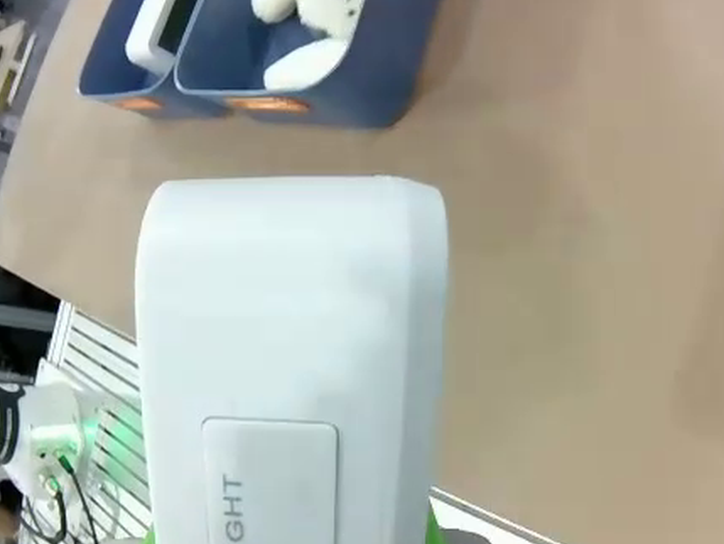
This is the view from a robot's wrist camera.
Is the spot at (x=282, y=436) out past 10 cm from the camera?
No.
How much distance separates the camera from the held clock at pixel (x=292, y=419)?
~8.5 cm.
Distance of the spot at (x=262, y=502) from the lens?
~8.7 cm.
